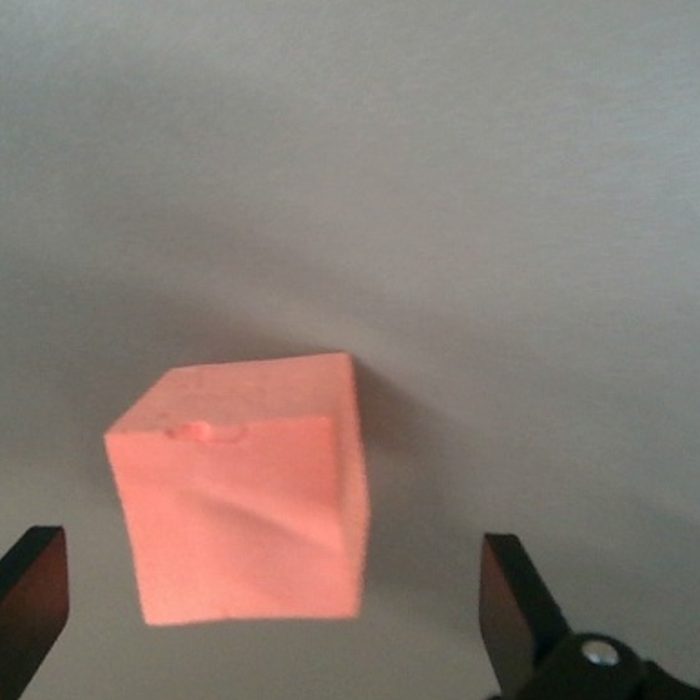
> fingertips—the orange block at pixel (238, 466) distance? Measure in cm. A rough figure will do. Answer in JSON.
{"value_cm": 3}
